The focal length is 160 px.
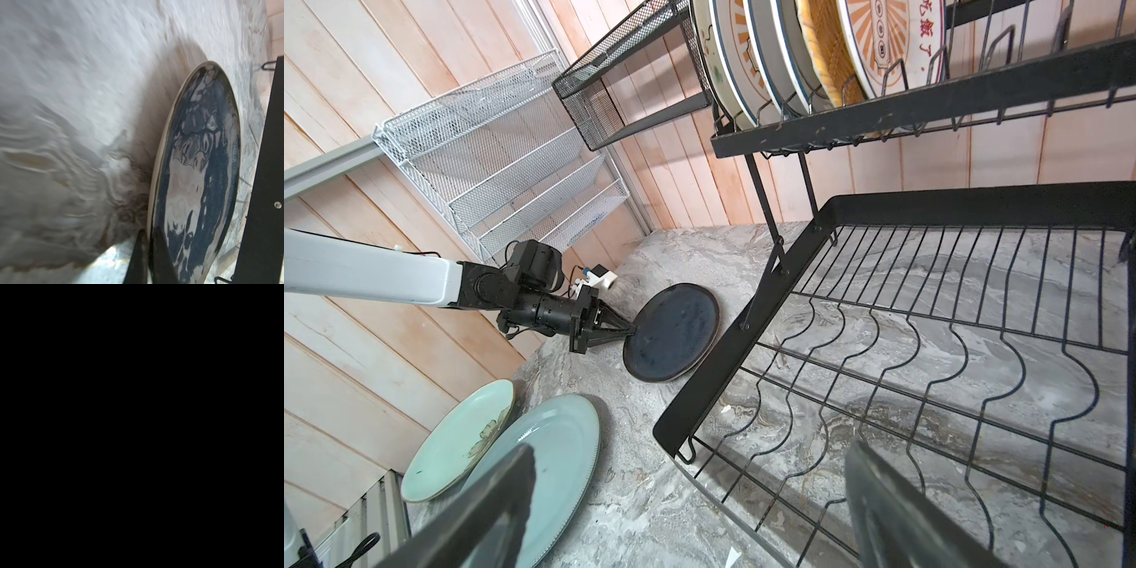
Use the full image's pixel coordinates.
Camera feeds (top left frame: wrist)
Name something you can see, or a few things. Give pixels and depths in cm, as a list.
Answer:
- black plate (195,172): 12.8 cm

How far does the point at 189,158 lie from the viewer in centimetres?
12.0

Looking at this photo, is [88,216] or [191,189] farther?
[191,189]

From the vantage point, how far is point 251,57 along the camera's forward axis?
23.9 cm

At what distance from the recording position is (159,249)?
0.241 feet

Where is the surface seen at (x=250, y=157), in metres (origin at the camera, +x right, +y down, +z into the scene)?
(0.228, 0.031, 0.323)

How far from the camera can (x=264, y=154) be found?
251 millimetres

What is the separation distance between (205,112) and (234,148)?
6.6cm

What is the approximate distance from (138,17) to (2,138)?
80 millimetres

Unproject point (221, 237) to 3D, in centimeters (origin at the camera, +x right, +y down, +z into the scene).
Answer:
(8.6, 9.7, 16.5)

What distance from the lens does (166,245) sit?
7.7cm

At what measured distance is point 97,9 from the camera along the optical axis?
70mm

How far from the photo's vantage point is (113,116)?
3.19 inches

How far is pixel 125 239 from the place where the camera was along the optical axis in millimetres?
97

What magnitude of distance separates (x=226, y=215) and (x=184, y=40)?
16.4 cm

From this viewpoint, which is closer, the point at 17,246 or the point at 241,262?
the point at 17,246

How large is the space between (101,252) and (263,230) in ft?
0.835

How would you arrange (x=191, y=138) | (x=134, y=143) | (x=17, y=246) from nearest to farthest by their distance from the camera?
(x=17, y=246), (x=134, y=143), (x=191, y=138)
